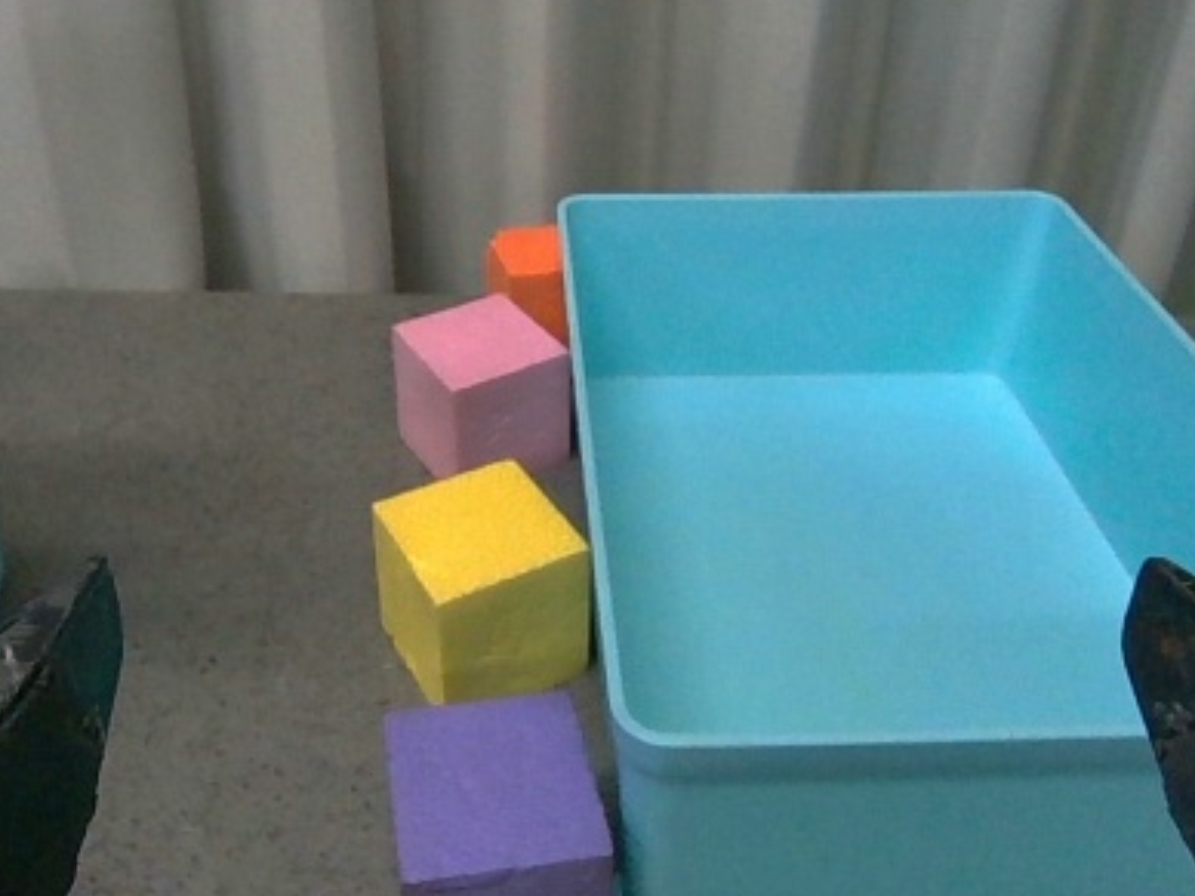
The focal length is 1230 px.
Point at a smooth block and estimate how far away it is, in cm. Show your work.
Location: (500, 817)
Endpoints: (399, 857), (608, 837)
Size in pixels = √((608 - 399)² + (857 - 837)²) = 210 px
Real size ≈ 5.7 cm
Depth = focal length × real size / size in pixels = 1230 × 5.7 / 210 = 33.4 cm
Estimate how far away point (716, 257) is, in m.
0.603
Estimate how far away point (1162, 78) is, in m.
0.657
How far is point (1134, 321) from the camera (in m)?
0.506
